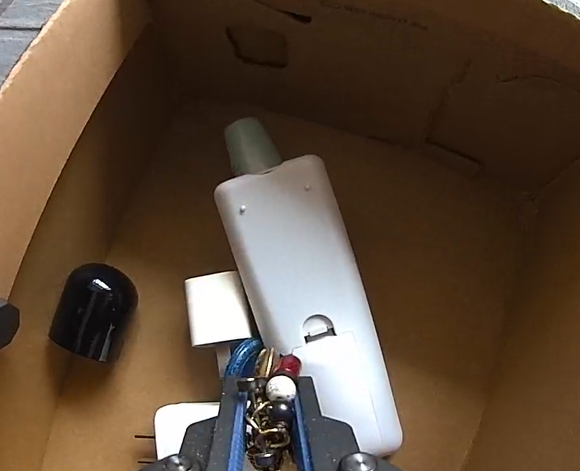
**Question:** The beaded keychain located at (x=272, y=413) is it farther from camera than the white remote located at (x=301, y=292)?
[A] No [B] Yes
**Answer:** [A]

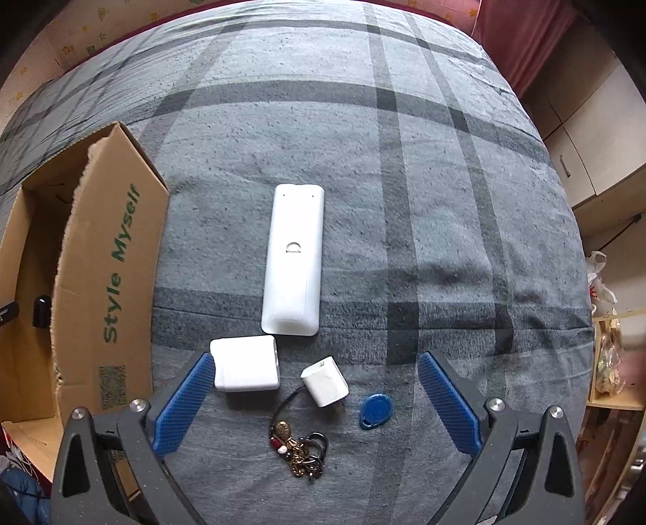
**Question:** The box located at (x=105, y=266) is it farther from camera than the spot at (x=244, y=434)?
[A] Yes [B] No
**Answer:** [B]

